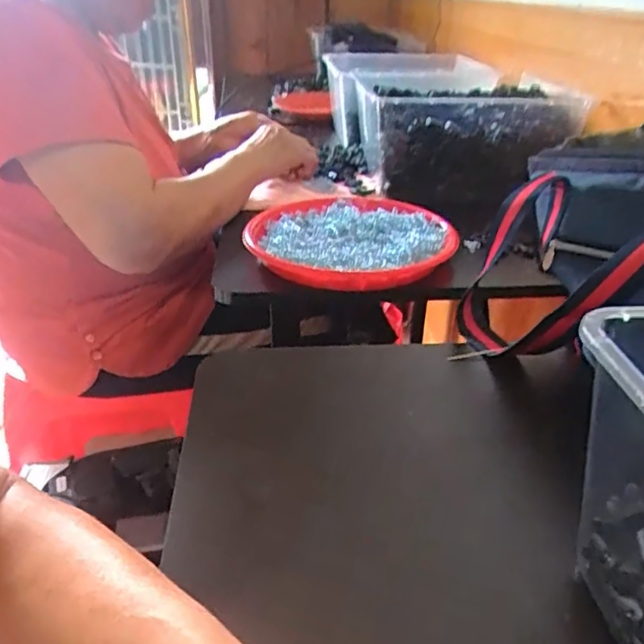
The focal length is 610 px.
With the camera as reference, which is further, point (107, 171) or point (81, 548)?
point (107, 171)

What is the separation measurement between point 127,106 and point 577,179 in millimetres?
580

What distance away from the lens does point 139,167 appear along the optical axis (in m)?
0.698

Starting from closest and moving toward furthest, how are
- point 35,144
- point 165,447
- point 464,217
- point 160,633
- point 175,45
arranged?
point 160,633 → point 35,144 → point 165,447 → point 464,217 → point 175,45

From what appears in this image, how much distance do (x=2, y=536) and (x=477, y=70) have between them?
1.103 meters

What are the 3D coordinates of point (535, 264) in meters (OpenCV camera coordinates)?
(0.245, -0.067, 0.696)

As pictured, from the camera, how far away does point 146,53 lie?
7.783 feet

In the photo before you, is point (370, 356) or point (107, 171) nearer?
point (370, 356)

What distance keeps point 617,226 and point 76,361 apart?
28.54 inches

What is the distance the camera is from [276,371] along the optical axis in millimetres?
505

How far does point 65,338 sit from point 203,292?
0.711 feet

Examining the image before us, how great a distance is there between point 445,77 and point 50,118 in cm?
71.1

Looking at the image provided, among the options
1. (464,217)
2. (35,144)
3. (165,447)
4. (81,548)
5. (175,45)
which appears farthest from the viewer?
(175,45)

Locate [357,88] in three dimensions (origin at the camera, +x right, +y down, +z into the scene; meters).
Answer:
(0.060, -0.387, 1.002)

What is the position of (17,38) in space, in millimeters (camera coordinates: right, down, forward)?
(-335, -311, 665)

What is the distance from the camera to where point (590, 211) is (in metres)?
0.483

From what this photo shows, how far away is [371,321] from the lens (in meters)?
0.644

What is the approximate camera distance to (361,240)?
2.356 ft

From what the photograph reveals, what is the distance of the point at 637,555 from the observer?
28.3 centimetres

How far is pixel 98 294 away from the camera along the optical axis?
2.736 feet

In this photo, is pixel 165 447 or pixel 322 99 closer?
pixel 165 447

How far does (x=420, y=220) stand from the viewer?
2.486 ft

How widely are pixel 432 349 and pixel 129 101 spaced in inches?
21.30
